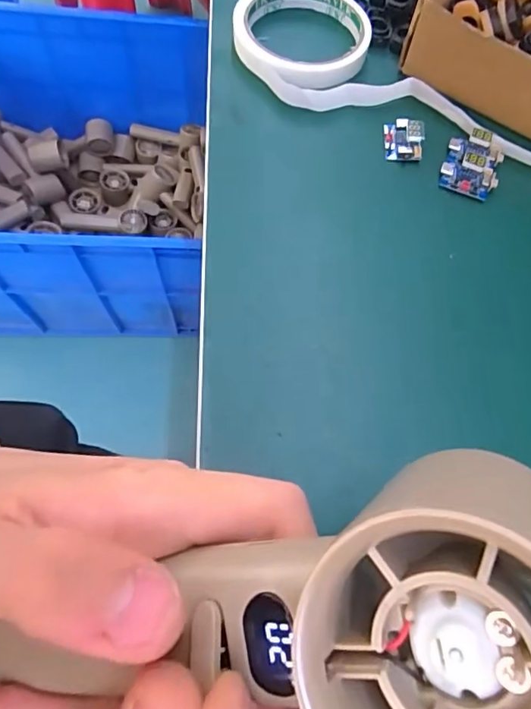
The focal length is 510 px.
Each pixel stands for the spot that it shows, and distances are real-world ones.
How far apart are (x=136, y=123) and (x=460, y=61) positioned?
89.4 cm

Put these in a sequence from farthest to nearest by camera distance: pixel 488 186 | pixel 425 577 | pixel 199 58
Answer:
pixel 199 58
pixel 488 186
pixel 425 577

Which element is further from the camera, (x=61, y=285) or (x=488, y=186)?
(x=61, y=285)

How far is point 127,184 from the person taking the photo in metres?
1.024

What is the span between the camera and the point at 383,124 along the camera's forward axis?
0.302 metres

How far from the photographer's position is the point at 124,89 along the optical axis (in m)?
0.948

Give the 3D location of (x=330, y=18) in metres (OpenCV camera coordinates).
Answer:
(0.047, -0.247, 0.336)

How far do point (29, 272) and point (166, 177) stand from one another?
13.06 inches

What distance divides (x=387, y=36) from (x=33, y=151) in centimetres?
82.1

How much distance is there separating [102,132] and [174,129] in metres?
0.142

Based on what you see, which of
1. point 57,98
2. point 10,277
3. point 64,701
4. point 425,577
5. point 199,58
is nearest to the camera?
point 425,577

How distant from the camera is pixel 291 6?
332 mm

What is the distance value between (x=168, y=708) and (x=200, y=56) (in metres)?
0.986

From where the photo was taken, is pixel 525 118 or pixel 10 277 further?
pixel 10 277

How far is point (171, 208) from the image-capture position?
990mm

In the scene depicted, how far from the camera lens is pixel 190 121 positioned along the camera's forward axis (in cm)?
100.6

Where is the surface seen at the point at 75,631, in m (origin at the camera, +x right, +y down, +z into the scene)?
(-0.037, 0.054, 0.115)

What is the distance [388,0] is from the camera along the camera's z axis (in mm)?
324

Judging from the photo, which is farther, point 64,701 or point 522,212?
point 522,212

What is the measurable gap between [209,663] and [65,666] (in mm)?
58

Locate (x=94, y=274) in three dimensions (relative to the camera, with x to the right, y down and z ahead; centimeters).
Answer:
(-26.1, -13.3, 80.5)

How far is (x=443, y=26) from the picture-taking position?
270mm

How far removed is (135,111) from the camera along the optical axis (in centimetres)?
99.6
